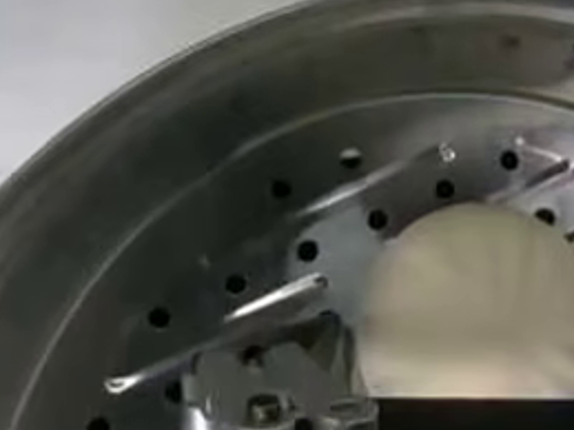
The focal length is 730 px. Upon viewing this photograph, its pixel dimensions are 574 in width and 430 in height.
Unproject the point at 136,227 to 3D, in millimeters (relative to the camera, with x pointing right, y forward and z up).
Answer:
(-48, 259, -3)

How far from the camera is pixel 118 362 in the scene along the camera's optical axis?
268 millimetres

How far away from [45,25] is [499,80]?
0.278 metres

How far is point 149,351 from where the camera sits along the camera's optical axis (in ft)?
0.877

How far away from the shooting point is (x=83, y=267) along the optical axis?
24.6 cm

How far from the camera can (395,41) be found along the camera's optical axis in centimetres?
22.6

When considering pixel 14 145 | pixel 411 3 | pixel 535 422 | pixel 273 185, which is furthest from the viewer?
pixel 14 145

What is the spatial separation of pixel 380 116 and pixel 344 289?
61 mm

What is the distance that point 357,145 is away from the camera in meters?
0.254

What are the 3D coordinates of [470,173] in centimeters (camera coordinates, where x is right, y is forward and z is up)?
(6.2, 23.7, 1.4)

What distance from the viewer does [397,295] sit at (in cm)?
23.9

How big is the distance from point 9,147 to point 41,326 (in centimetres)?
21.8

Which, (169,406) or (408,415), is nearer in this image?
(408,415)

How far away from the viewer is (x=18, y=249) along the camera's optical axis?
0.235 meters

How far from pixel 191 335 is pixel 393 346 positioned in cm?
7.1

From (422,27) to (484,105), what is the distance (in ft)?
0.119

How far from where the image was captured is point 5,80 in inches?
16.55

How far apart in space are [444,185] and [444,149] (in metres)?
0.012

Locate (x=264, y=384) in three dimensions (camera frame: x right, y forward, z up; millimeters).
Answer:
(-4, 166, -37)

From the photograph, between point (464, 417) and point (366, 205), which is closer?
point (464, 417)

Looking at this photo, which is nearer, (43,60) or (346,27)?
(346,27)

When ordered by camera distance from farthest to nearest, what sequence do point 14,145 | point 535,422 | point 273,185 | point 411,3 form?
point 14,145 > point 273,185 > point 411,3 > point 535,422

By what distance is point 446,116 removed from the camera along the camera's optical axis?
0.240 meters
